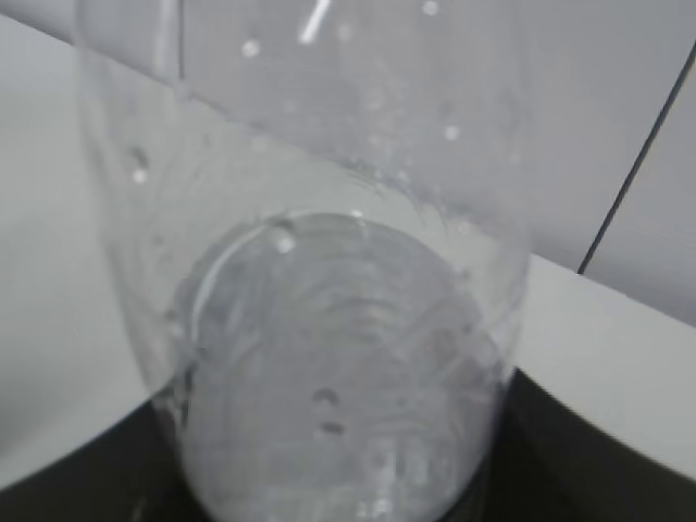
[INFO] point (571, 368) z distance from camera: 30.7 cm
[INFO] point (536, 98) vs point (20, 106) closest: point (536, 98)
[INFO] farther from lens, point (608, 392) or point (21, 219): point (21, 219)
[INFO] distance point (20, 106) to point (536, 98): 43.2 cm
